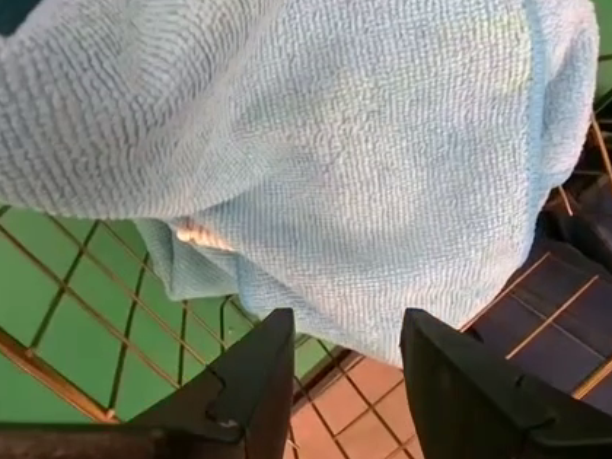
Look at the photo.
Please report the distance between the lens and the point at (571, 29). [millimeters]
147 mm.
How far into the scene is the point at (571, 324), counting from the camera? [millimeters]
566 mm.
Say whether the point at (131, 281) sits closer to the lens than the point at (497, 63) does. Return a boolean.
False
